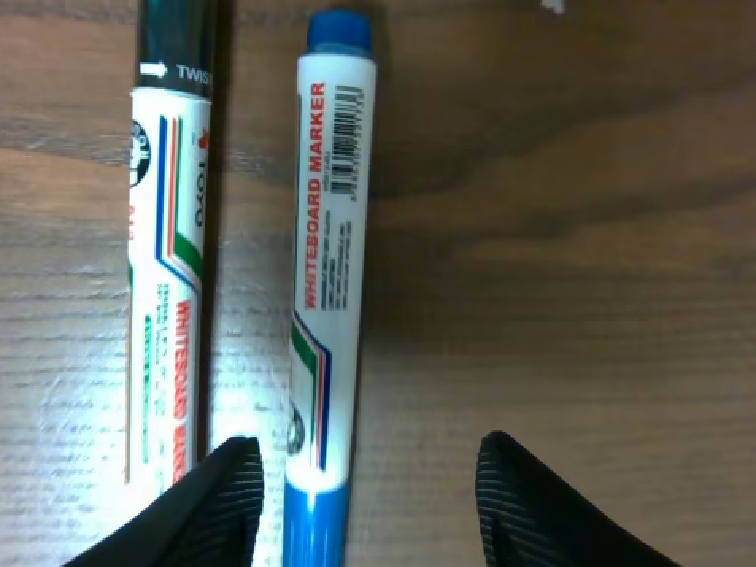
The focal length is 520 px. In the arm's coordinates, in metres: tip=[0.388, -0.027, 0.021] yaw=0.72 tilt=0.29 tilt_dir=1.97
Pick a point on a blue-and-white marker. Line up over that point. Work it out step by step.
Blue-and-white marker: at (335, 78)
Where the gripper would land: (356, 424)
Offset right in the image ≈ -0.004 m
Offset up in the image ≈ 0.073 m
Image right, in the arm's axes = (cos(yaw), sin(yaw)) = (cos(0.72), sin(0.72)) = (0.752, 0.659)
Image up, in the arm's axes = (-sin(yaw), cos(yaw)) = (-0.659, 0.752)
Move = offset right × image right + offset up × image up = -0.004 × (0.752, 0.659) + 0.073 × (-0.659, 0.752) = (-0.051, 0.052) m
Goal = tip + move = (0.388, -0.027) + (-0.051, 0.052) = (0.337, 0.025) m
Length of the move = √((-0.051)² + 0.052²) = 0.073 m
Lined up before the move (within 0.02 m)? 0.073 ≥ 0.02, so no
